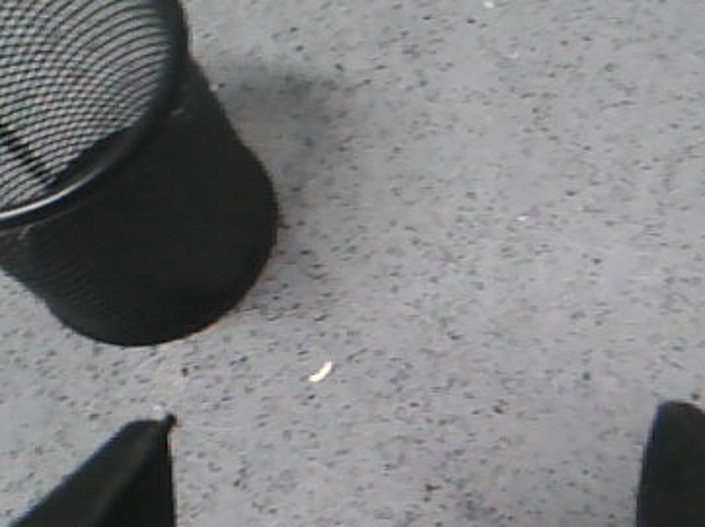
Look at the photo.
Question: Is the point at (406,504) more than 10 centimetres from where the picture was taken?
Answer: Yes

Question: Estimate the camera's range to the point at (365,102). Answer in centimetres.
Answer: Roughly 32.4 centimetres

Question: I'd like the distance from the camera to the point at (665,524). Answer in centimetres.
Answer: Roughly 10.5 centimetres

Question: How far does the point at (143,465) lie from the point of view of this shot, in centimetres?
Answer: Roughly 10.1 centimetres

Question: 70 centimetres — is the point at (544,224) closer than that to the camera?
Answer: Yes

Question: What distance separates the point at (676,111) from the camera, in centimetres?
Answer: Roughly 30.2 centimetres

